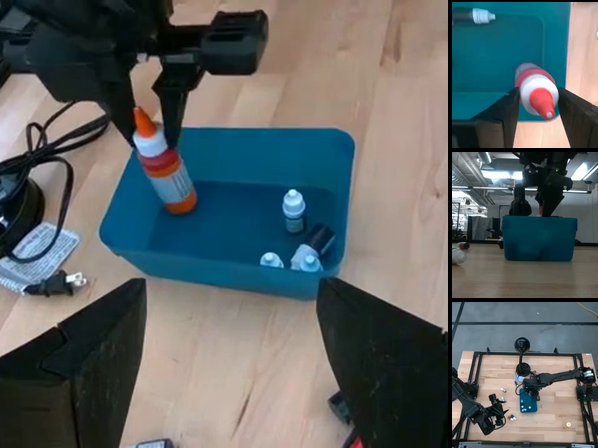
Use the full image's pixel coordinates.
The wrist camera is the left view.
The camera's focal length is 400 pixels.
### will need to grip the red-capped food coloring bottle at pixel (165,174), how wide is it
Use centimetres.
3.4

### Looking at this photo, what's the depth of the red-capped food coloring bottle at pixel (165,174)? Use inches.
13.7

